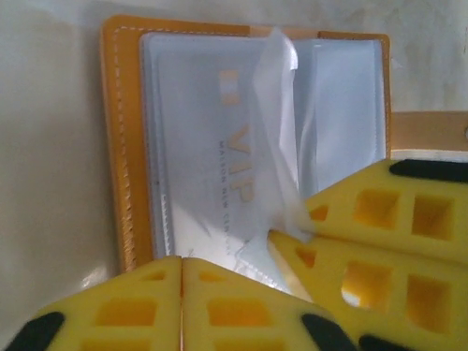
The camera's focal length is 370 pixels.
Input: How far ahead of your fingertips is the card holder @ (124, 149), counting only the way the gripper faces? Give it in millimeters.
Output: The fingertips would come level with the card holder @ (124, 149) after a forward move of 23 millimeters.
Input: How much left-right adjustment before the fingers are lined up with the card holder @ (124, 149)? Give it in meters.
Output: The lateral move that lines the hand up with the card holder @ (124, 149) is 0.016 meters left.
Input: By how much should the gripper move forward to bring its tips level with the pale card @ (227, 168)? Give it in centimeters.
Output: The approach depth from the fingertips to the pale card @ (227, 168) is about 3.8 centimeters.
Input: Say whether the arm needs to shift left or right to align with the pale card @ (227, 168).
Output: To line up with the pale card @ (227, 168), the gripper must shift right.
